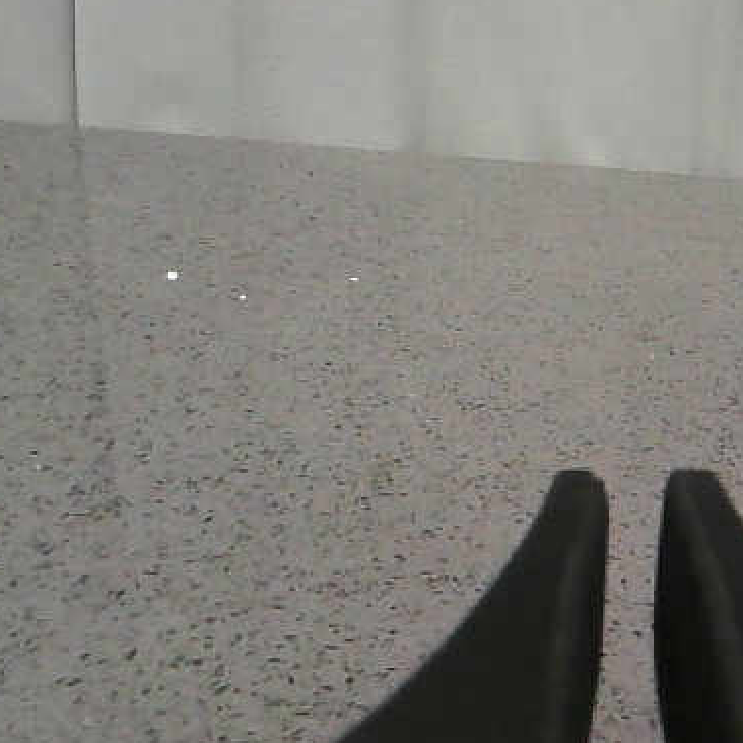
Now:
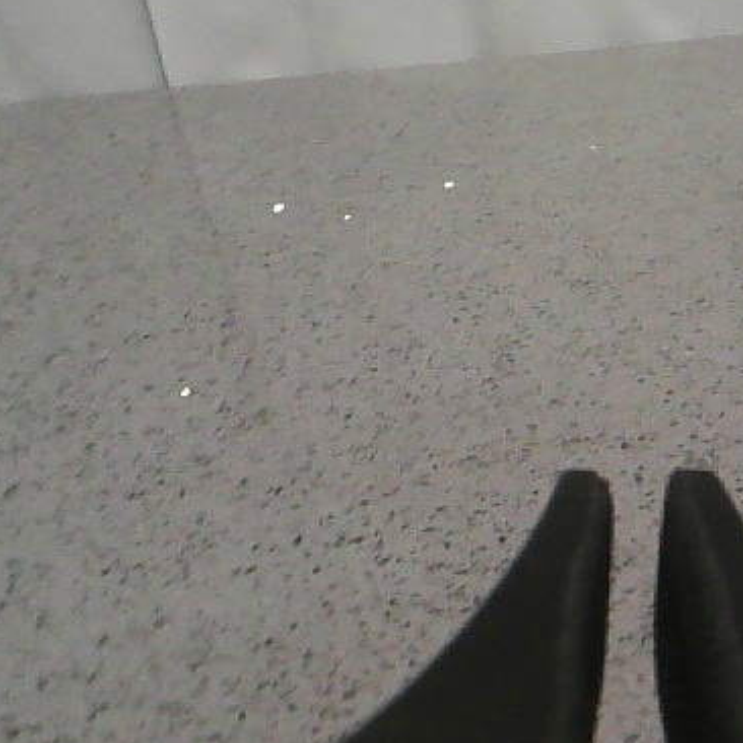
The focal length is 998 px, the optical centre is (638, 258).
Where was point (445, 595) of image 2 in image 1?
[280, 738]
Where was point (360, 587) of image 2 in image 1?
[191, 717]
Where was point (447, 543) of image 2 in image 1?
[292, 677]
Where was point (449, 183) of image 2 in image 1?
[354, 278]
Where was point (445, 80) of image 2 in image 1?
[367, 167]
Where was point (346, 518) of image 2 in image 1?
[187, 636]
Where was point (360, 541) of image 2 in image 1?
[199, 663]
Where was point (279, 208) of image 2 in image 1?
[172, 276]
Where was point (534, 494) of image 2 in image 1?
[391, 633]
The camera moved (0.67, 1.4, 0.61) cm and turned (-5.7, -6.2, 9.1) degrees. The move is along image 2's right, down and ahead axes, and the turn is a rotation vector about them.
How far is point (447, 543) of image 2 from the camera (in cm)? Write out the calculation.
In image 1: (292, 677)
Lens distortion: small
Corrected for the turn = (292, 677) rotated by (5.7, 6.2, -9.1) degrees = (477, 593)
Disparity in y = 593 − 543 = 50 px
Pixels from centre = 593 − 258 = 335 px
Depth = (focal length × move down − pixels from centre × move ahead) / disparity = (998 × 1.4 − 335 × 0.61) / 50 = (1397.2 − 204.35) / 50 = 1192.85 / 50 = 23.9 cm
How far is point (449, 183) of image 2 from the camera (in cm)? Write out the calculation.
In image 1: (354, 278)
Lens distortion: small
Corrected for the turn = (354, 278) rotated by (5.7, 6.2, -9.1) degrees = (466, 215)
Disparity in y = 215 − 183 = 32 px
Pixels from centre = 215 − 258 = -43 px
Depth = (focal length × move down − pixels from centre × move ahead) / disparity = (998 × 1.4 − (-43) × 0.61) / 32 = (1397.2 − (-26.23)) / 32 = 1423.43 / 32 = 44.5 cm
